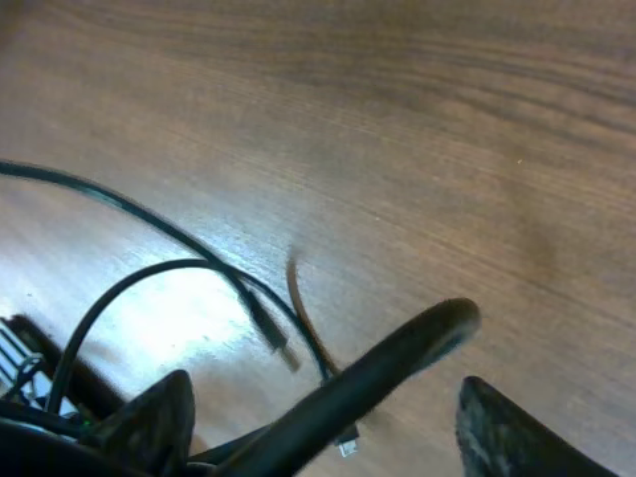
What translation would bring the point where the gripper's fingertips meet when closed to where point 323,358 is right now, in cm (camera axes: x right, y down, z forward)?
(0.2, 4.2, 18.0)

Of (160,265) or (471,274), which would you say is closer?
(471,274)

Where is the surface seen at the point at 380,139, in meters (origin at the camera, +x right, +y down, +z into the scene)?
(0.037, -0.058, 0.251)

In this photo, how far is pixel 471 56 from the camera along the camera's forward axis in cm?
22.3

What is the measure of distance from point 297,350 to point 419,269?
0.333 feet

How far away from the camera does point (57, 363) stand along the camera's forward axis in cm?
44.3

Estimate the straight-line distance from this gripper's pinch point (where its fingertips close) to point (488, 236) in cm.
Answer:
15.5

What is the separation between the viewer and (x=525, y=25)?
20.8cm

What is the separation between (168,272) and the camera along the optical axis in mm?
353

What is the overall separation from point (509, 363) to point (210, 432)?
23.1 centimetres

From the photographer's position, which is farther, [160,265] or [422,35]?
[160,265]

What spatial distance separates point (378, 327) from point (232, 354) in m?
0.121

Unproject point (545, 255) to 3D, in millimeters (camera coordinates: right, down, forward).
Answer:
(110, 8, 205)

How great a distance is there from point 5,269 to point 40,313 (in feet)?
0.296

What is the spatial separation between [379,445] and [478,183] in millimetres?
162

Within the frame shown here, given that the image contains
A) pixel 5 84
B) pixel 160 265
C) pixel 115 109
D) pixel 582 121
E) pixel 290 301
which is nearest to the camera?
pixel 582 121

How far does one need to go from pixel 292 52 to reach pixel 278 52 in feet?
0.038

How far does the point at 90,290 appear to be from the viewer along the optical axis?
0.416m

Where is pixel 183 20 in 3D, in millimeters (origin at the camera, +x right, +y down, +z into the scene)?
(-106, -172, 341)

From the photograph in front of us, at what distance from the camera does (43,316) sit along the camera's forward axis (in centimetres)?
46.7

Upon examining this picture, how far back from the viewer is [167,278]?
0.355 m

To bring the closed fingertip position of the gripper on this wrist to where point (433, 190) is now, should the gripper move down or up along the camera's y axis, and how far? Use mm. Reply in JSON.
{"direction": "up", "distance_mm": 61}

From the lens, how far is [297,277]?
0.935 ft

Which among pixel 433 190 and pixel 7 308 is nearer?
pixel 433 190

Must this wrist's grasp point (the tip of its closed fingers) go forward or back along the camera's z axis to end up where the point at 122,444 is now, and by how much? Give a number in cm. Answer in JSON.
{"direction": "back", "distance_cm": 3.0}

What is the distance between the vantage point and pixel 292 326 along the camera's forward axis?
0.287 m

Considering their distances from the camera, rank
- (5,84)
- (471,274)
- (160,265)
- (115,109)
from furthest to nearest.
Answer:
1. (5,84)
2. (115,109)
3. (160,265)
4. (471,274)
